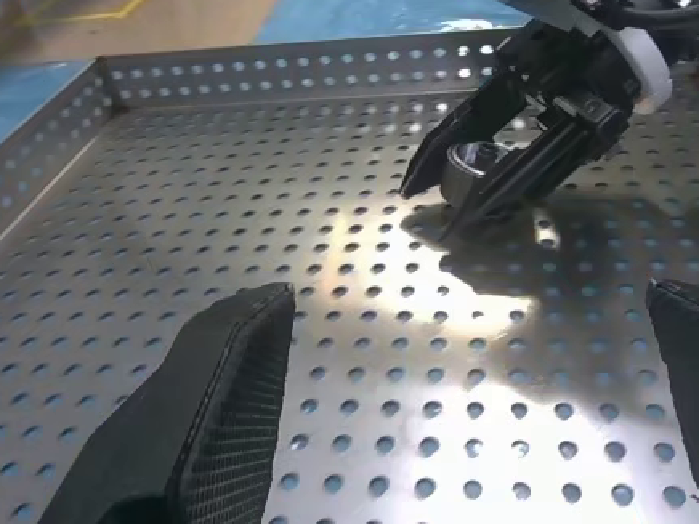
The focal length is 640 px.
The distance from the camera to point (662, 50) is 0.245 m.
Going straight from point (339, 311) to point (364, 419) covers 0.057 m.
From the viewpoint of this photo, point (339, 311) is 0.263 m away.
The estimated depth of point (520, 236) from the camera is 0.278 m.
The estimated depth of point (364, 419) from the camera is 0.218 m.
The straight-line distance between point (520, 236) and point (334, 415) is 0.119 m.
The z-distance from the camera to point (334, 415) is 0.222 m.
